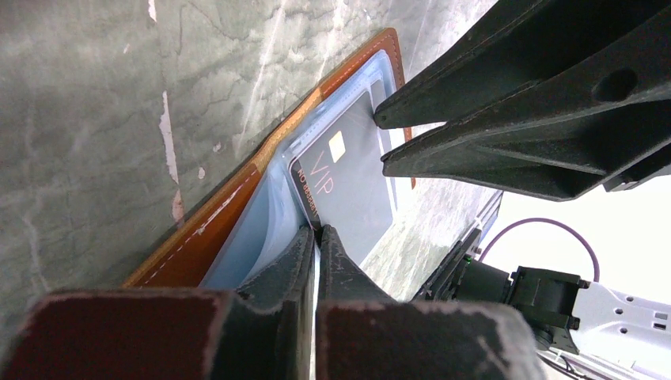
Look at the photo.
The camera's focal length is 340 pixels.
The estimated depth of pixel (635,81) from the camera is 87 millimeters.
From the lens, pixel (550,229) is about 643 millimeters away.
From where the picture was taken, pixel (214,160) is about 104 millimeters away.
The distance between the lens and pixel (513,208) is 678 millimeters.
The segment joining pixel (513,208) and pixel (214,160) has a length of 697 millimeters.
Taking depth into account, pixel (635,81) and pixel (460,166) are 61 millimeters apart.
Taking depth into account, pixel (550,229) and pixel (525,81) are 611 millimeters apart.
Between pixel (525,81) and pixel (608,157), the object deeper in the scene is pixel (525,81).
